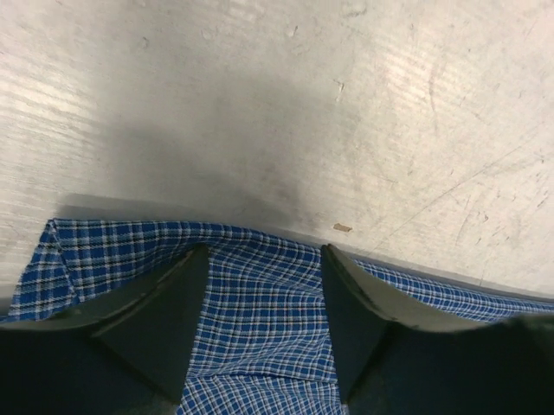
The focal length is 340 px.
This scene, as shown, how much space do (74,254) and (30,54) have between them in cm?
6.5

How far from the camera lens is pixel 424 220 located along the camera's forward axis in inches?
7.11

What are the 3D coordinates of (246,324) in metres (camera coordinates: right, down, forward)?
(-0.014, 0.057, 0.170)

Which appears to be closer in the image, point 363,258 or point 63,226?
point 63,226

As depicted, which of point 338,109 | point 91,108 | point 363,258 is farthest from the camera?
point 363,258

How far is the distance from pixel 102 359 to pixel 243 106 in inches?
3.55

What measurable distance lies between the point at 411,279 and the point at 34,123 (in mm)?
191

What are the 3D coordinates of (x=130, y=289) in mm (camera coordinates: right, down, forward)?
(-40, 21, 93)

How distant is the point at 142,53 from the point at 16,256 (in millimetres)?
93

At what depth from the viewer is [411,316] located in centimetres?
7.2

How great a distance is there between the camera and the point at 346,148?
0.469ft

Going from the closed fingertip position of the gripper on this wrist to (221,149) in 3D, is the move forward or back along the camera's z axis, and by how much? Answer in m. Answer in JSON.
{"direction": "back", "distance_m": 0.021}

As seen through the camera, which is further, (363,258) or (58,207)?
(363,258)

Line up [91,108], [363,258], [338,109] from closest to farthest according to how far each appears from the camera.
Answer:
[91,108] → [338,109] → [363,258]

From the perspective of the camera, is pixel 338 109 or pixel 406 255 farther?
pixel 406 255

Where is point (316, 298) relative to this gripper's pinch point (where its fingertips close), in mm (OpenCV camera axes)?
(27, 30, 32)

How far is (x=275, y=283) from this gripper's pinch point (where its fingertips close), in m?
0.03

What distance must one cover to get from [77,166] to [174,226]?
40 millimetres

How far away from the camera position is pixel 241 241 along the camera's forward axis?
14.9 centimetres

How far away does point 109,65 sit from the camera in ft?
0.34

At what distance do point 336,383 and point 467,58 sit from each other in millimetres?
196

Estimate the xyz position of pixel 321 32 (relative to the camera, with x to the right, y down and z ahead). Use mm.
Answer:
(16, -61, 114)

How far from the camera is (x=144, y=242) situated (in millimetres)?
130

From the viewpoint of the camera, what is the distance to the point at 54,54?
9.9 centimetres

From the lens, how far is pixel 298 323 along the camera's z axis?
0.590 ft

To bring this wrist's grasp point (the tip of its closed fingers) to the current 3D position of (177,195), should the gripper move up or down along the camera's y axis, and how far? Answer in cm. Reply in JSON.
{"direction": "up", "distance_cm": 2.3}

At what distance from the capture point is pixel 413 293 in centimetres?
19.6
